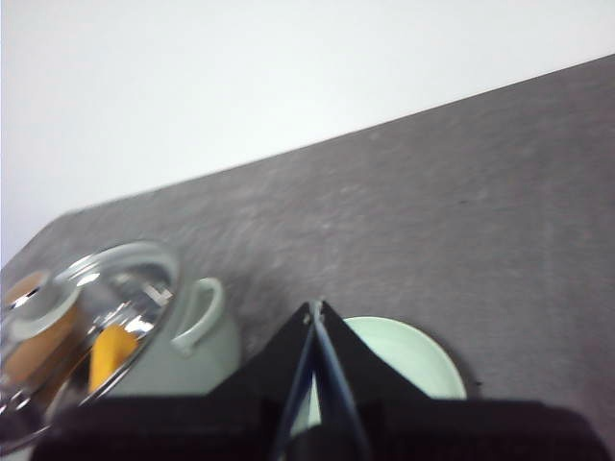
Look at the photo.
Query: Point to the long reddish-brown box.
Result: Not in this picture
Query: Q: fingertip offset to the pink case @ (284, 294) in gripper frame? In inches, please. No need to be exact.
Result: No pink case in view
